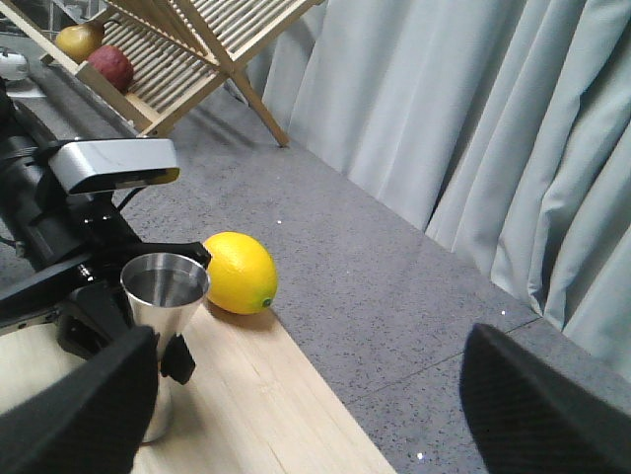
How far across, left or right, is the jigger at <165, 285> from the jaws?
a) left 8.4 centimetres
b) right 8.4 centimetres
a
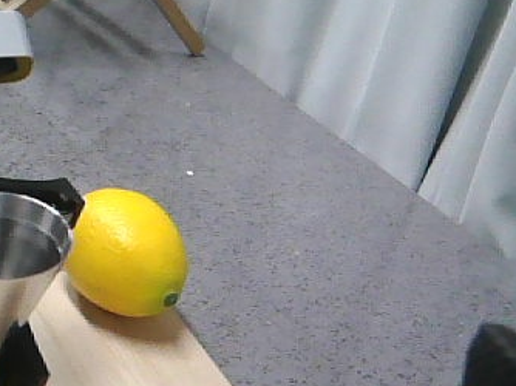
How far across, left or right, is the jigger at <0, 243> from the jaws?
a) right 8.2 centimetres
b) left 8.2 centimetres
b
